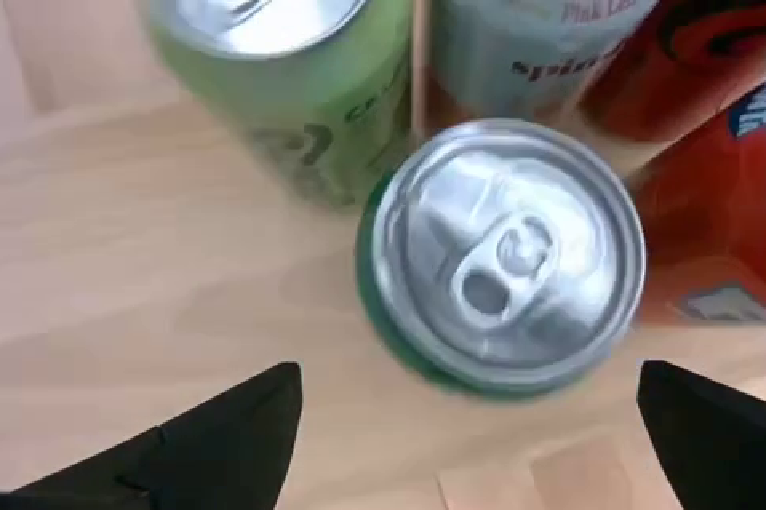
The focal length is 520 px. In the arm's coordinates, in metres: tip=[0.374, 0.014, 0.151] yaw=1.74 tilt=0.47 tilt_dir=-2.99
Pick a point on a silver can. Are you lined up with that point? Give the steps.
Silver can: at (501, 250)
Going straight down, the gripper lands at: (478, 379)
Error right in the picture ≈ 0.003 m
Error up in the picture ≈ 0.026 m
Picture right, in the arm's axes = (cos(yaw), sin(yaw)) = (cos(1.74), sin(1.74)) = (-0.168, 0.986)
Picture up, in the arm's axes = (-sin(yaw), cos(yaw)) = (-0.986, -0.168)
Move = error right · picture right + error up · picture up = 0.003 · (-0.168, 0.986) + 0.026 · (-0.986, -0.168) = (-0.026, -0.001) m
Target = tip + move = (0.374, 0.014) + (-0.026, -0.001) = (0.348, 0.013) m
Length of the move = √((-0.026)² + (-0.001)²) = 0.026 m
Lined up (within 0.02 m)? 0.026 ≥ 0.02, so no
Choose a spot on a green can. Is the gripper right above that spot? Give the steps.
Green can: at (295, 64)
Going straight down, the gripper lands at: (478, 379)
Error right in the picture ≈ -0.041 m
Error up in the picture ≈ 0.070 m
Picture right, in the arm's axes = (cos(yaw), sin(yaw)) = (cos(1.74), sin(1.74)) = (-0.168, 0.986)
Picture up, in the arm's axes = (-sin(yaw), cos(yaw)) = (-0.986, -0.168)
Move = error right · picture right + error up · picture up = -0.041 · (-0.168, 0.986) + 0.070 · (-0.986, -0.168) = (-0.062, -0.052) m
Target = tip + move = (0.374, 0.014) + (-0.062, -0.052) = (0.312, -0.038) m
Length of the move = √((-0.062)² + (-0.052)²) = 0.081 m
Lined up (within 0.02 m)? 0.081 ≥ 0.02, so no
